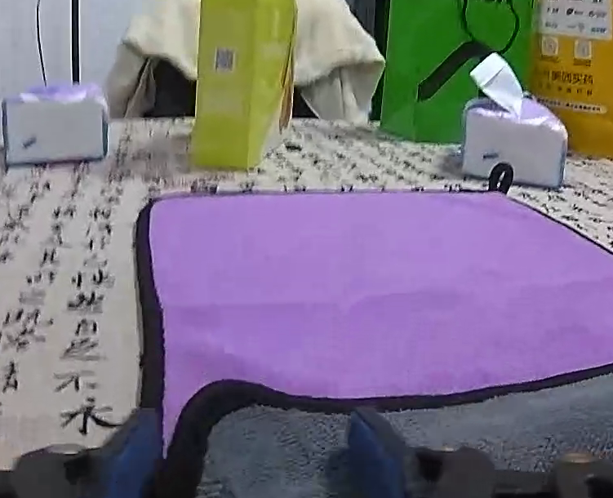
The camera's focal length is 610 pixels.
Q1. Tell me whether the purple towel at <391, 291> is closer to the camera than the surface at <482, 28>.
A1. yes

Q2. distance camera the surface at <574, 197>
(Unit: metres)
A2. Relative to the camera, the surface at <574, 197> sits at a depth of 0.530 metres.

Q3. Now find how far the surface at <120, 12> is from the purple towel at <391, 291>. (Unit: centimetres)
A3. The purple towel at <391, 291> and the surface at <120, 12> sit about 184.8 centimetres from each other.

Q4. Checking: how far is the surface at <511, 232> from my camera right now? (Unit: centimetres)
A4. Measured from the camera, the surface at <511, 232> is 39.5 centimetres away.

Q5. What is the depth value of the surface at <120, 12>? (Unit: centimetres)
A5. Looking through the camera, the surface at <120, 12> is about 183.1 centimetres away.

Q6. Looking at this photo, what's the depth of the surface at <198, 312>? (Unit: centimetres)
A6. Seen from the camera, the surface at <198, 312> lies at a depth of 25.7 centimetres.

